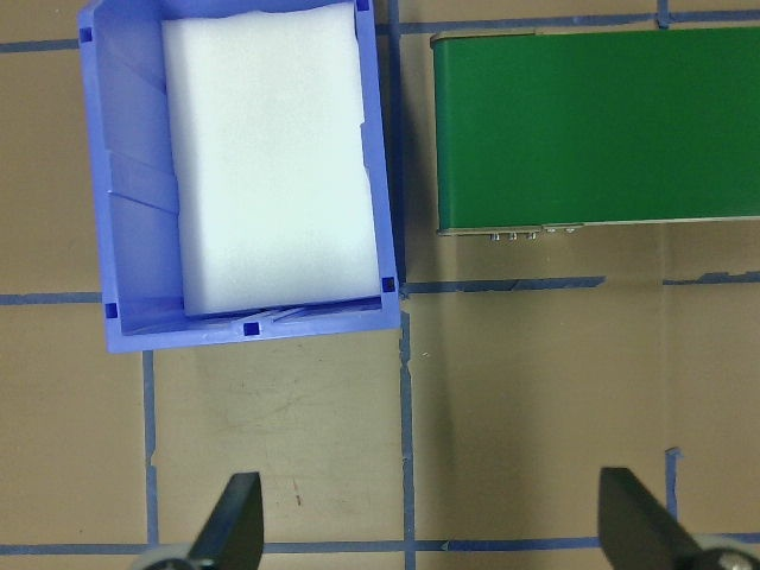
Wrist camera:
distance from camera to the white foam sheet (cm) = 47
